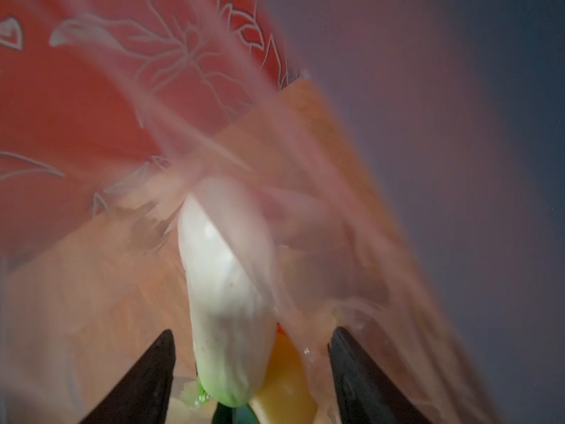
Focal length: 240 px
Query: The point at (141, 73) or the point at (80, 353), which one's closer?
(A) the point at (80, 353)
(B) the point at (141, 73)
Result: A
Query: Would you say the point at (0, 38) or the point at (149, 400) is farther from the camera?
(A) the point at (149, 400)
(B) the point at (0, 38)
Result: B
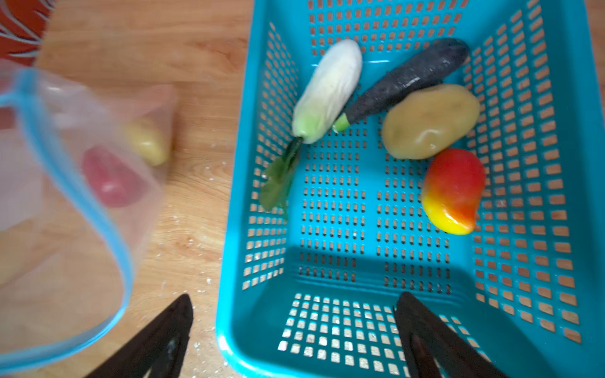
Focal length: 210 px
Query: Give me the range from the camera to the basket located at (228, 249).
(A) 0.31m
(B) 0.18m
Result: B
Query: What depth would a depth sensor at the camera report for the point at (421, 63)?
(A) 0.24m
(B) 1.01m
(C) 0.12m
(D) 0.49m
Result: A
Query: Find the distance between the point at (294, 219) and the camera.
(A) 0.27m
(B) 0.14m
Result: A
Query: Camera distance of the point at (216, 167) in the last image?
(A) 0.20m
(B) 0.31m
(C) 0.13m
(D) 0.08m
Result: B
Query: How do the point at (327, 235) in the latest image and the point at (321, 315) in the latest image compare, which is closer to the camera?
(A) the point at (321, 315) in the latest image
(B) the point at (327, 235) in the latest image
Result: A
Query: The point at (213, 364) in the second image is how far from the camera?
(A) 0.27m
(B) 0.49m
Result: A
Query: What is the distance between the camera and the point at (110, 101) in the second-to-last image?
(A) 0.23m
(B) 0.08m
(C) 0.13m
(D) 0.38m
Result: D
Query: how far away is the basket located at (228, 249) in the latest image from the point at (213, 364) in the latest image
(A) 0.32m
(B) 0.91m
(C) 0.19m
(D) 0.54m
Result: C
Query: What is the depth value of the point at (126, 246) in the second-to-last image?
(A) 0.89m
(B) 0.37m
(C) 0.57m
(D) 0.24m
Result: B
